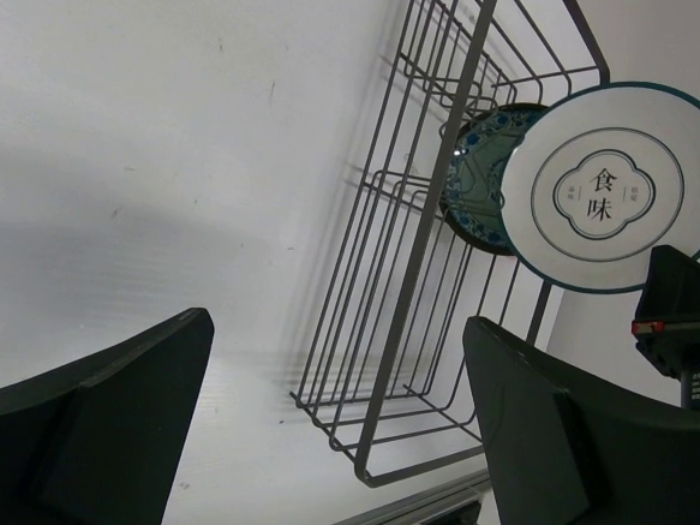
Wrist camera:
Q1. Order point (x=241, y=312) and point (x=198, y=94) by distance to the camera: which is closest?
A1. point (x=198, y=94)

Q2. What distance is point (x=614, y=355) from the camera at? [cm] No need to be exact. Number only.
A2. 87

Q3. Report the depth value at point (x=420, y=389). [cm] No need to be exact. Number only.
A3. 57

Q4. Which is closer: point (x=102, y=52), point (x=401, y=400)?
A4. point (x=102, y=52)

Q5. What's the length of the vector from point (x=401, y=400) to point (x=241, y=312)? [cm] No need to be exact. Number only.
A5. 27

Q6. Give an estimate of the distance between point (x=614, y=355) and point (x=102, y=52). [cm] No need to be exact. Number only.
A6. 93

